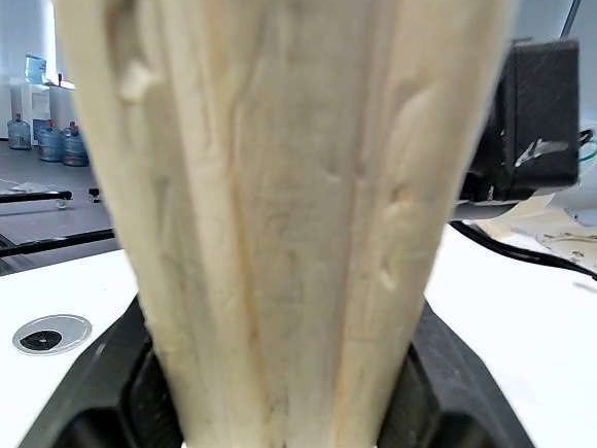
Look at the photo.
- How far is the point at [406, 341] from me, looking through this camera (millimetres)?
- ~56 millimetres
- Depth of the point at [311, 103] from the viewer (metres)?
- ~0.038 metres
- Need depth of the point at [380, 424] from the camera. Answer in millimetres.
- ~61 millimetres
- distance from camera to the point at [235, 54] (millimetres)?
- ~35 millimetres
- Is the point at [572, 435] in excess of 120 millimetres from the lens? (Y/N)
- Y
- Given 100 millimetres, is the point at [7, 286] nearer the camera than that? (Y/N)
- N
